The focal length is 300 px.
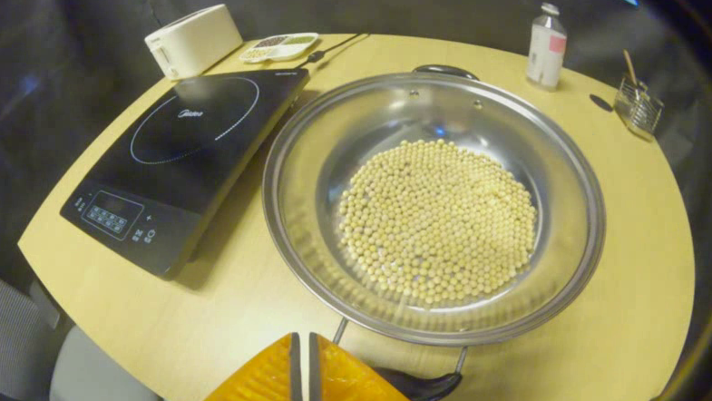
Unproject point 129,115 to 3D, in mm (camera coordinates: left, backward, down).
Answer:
(464, -455, -220)

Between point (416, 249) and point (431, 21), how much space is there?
0.56m

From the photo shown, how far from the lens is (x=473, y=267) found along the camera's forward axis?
0.23 m

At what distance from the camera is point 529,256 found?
0.729 feet

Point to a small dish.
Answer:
[279,46]

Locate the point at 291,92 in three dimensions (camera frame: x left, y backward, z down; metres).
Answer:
(0.072, -0.325, -0.148)

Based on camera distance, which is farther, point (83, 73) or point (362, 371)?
point (83, 73)

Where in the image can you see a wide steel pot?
[573, 189]

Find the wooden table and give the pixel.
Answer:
[193,325]

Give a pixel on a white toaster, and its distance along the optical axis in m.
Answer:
(193, 41), 0.454 m

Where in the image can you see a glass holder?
[637, 107]

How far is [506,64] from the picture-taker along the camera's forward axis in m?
0.46

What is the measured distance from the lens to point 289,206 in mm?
217

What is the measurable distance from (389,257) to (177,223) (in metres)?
0.18

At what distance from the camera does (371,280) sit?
0.720 ft

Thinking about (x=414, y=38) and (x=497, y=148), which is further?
(x=414, y=38)

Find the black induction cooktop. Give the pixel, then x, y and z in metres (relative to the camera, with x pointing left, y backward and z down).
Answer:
[179,160], at (0.179, -0.258, -0.051)

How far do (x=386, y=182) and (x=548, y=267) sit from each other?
0.575 feet

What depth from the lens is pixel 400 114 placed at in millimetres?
299

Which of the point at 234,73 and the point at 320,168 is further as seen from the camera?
the point at 234,73

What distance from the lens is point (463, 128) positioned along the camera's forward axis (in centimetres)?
30.2

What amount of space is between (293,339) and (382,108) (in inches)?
10.10

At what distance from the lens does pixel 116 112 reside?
58.8 centimetres
